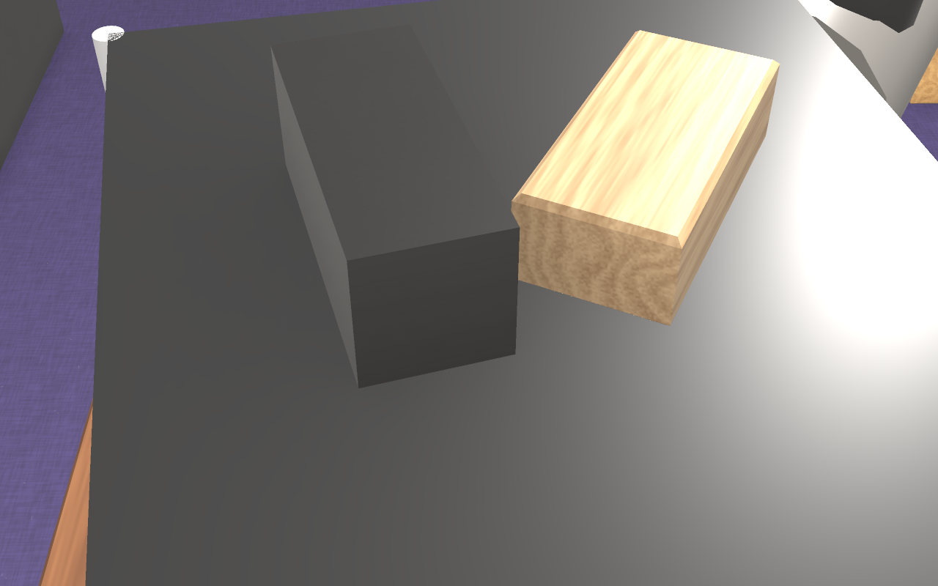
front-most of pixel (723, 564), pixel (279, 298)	pixel (723, 564)
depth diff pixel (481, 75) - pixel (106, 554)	11cm
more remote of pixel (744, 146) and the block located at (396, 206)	pixel (744, 146)
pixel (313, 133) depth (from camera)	23cm
